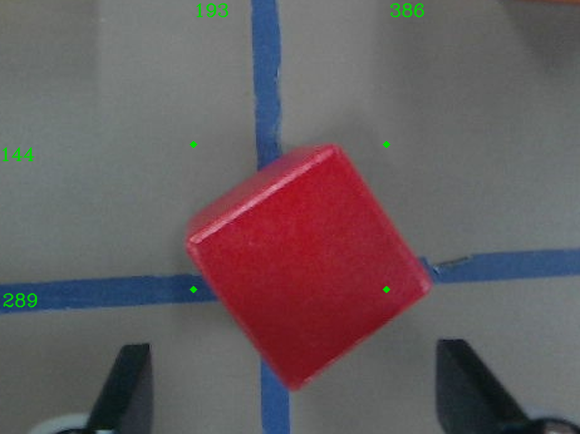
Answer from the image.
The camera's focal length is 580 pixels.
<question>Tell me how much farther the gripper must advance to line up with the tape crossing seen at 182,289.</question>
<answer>About 0.04 m</answer>
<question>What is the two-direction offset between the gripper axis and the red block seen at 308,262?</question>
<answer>Right: 0.00 m / up: 0.03 m</answer>
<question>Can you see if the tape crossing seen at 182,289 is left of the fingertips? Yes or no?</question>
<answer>Yes</answer>
